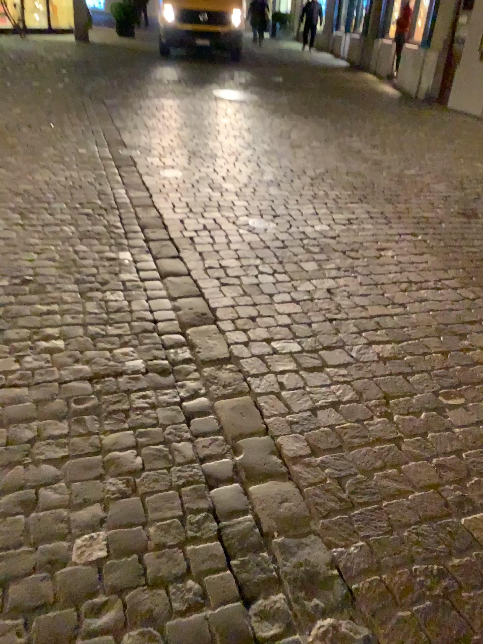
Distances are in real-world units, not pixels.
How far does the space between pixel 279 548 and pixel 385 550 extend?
0.28 metres

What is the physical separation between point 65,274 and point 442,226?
8.27 feet

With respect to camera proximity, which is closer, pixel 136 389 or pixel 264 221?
pixel 136 389

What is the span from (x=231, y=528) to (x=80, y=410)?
66 cm

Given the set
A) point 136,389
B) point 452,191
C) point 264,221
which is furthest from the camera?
point 452,191

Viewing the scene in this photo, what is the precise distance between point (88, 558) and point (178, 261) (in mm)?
1782

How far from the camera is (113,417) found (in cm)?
177

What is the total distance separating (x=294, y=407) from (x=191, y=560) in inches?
27.5

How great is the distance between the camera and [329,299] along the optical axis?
8.58ft

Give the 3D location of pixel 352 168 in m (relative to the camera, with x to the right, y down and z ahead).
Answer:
(1.00, -1.32, 4.80)

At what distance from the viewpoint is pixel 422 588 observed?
4.39ft

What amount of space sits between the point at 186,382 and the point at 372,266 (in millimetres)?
1483

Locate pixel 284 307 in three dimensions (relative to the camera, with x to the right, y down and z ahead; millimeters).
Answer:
(206, -38, 2518)

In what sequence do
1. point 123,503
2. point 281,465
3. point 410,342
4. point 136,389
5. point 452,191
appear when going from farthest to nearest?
point 452,191 → point 410,342 → point 136,389 → point 281,465 → point 123,503

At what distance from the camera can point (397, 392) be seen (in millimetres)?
2018

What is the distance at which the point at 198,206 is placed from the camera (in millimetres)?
3621

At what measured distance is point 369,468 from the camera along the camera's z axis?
1673mm

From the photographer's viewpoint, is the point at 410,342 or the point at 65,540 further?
the point at 410,342

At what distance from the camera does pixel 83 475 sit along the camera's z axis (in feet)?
5.06

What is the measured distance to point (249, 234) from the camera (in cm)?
327

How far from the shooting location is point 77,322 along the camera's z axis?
7.39 ft

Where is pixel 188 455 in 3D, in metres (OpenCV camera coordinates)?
(-0.16, 0.44, 1.67)

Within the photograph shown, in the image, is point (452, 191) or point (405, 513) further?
point (452, 191)
